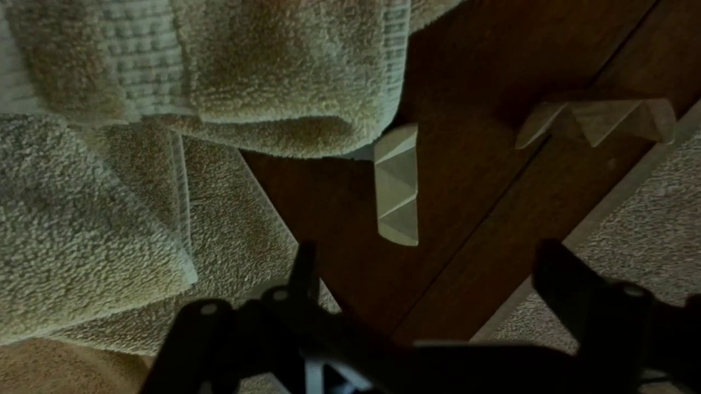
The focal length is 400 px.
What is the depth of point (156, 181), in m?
0.232
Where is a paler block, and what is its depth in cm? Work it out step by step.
Position in the image: (397, 189)
Edge pixels: (395, 129), (395, 243)
Size in the image = 243 - 129 = 114 px
Real size ≈ 6.7 cm
Distance = focal length × real size / size in the image = 400 × 6.7 / 114 = 23.5 cm
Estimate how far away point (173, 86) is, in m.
0.145
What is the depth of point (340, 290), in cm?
28.8
